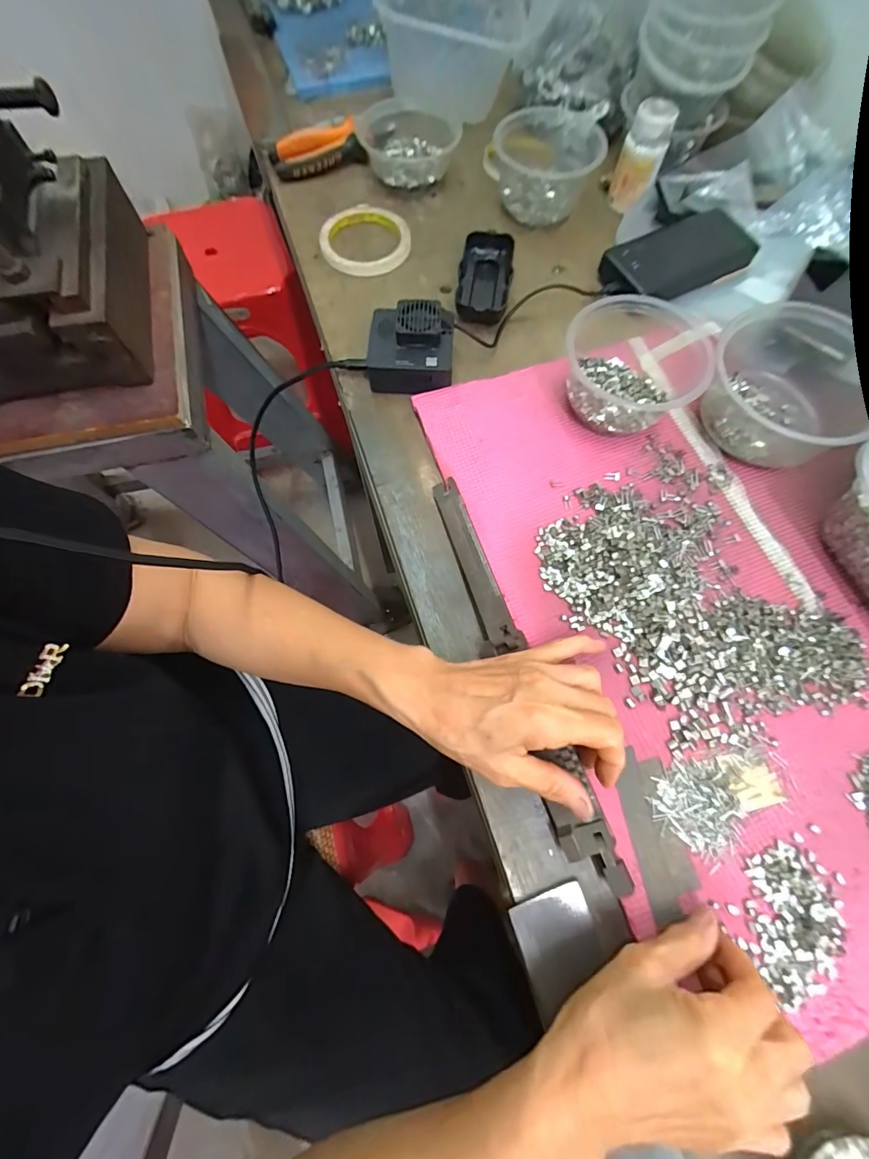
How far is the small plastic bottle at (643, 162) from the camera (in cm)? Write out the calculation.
Edge pixels: (663, 98), (619, 213)
True size ≈ 13.1 cm
Size in pixels = sqrt((663 - 619)^2 + (213 - 98)^2) = 123 px
Focal length ≈ 440 px
Depth = focal length * true size / size in pixels = 440 * 13.1 / 123 = 46.9 cm
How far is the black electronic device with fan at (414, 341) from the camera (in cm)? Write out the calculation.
Edge pixels: (409, 300), (409, 395)
True size ≈ 8.9 cm
Size in pixels = 395 - 300 = 95 px
Depth = focal length * true size / size in pixels = 440 * 8.9 / 95 = 41.2 cm
